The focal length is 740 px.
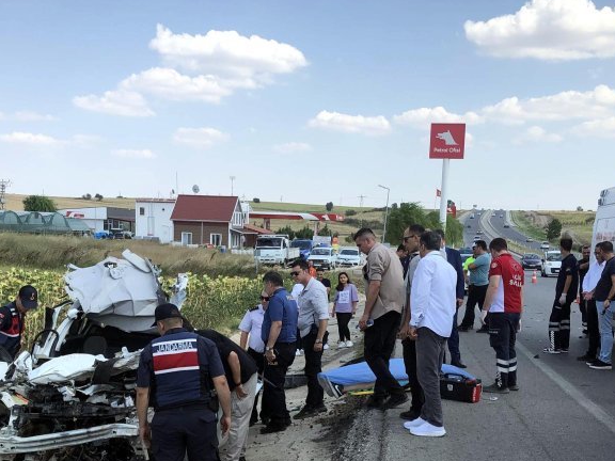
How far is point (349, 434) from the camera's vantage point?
7.17m

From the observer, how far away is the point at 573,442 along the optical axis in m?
6.85

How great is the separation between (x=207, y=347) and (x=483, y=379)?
5.82m

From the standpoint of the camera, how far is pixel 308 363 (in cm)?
898

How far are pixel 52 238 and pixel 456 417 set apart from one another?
32183 millimetres

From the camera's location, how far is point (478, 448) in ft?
21.5

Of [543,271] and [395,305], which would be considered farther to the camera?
[543,271]

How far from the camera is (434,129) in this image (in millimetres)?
48606

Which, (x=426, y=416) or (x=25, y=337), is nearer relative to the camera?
(x=426, y=416)

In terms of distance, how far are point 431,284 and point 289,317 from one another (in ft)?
6.12

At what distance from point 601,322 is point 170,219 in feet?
222

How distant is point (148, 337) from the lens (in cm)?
763

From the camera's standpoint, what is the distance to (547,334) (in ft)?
51.0

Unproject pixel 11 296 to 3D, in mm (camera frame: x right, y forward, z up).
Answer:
(-5153, 12696, -1141)

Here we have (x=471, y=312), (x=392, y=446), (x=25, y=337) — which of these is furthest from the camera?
(x=471, y=312)

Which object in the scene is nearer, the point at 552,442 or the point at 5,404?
the point at 5,404

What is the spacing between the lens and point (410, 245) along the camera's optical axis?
8186 mm

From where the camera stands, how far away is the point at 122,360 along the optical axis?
19.5ft

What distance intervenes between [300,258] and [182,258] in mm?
23826

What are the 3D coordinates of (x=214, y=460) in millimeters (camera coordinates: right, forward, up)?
(-693, 5411, -1708)

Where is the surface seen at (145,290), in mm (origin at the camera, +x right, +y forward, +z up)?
(-1628, 7405, -608)

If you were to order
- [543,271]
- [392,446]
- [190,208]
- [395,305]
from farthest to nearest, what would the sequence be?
1. [190,208]
2. [543,271]
3. [395,305]
4. [392,446]

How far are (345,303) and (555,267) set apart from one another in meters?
31.2
